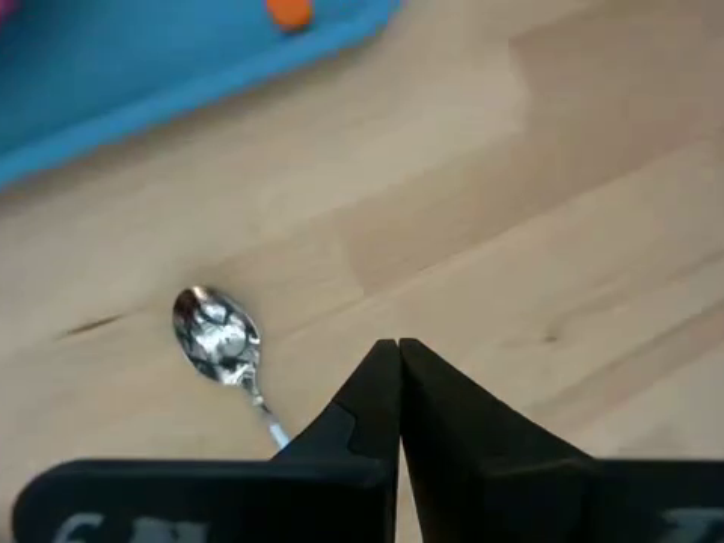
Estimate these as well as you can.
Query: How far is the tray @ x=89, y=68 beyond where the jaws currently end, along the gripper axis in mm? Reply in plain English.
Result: Still 141 millimeters.
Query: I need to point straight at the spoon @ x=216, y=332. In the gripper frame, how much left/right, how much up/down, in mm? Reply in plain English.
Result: To center the spoon @ x=216, y=332 on the tool axis, the gripper moves 68 millimeters to the left and 44 millimeters down.
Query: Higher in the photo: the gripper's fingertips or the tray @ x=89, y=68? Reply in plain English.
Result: In the photo, the tray @ x=89, y=68 appears higher than the gripper's fingertips.
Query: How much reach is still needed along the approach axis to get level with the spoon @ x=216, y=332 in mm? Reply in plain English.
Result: About 102 millimeters along the axis.
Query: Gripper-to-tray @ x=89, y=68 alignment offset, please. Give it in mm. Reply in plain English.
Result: The offset is 126 millimeters to the left and 69 millimeters up.
